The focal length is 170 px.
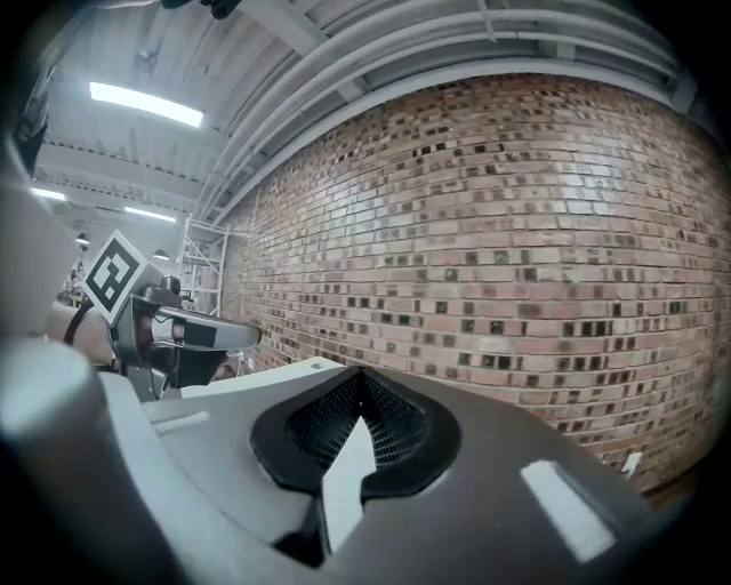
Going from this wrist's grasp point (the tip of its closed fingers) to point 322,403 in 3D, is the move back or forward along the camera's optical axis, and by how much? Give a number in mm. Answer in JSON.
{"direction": "back", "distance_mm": 37}

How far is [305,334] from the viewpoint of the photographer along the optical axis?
38.53 inches

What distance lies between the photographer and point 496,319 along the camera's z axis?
49.2 cm

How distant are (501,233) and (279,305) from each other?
4.324 ft

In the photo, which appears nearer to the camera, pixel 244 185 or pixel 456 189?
pixel 456 189

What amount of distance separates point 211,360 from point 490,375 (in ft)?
2.38

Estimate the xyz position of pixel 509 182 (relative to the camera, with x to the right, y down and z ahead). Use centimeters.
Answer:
(55.4, -39.2, 47.9)

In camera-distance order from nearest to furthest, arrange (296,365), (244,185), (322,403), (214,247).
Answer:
(322,403), (296,365), (244,185), (214,247)

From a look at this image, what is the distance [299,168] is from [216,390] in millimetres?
1554

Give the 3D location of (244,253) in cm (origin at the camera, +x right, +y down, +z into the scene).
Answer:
(-129.9, -35.0, 164.4)

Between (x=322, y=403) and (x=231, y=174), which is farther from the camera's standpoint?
(x=231, y=174)

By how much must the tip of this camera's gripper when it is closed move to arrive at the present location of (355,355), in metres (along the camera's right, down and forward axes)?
(-0.033, 0.281, 0.671)

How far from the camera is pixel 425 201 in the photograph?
661mm

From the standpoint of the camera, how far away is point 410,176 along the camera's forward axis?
0.70 m

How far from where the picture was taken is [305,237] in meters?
1.06

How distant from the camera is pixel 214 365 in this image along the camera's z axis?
14.2 cm

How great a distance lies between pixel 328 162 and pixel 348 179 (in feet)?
1.03

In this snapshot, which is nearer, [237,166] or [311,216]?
[311,216]

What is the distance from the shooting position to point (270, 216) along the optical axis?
1.40 m

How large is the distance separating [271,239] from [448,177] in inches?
52.64

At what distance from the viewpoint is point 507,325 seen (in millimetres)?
469

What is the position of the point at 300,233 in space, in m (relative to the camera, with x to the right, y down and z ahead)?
(-0.425, -0.346, 1.093)

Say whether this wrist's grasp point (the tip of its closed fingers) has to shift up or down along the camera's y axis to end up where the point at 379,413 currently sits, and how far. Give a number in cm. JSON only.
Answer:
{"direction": "down", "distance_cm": 1.8}

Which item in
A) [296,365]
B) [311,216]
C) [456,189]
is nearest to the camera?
[456,189]

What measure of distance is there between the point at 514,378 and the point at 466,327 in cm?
25.3

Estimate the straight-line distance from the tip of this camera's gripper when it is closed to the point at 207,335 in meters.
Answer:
0.14

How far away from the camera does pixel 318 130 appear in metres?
1.17
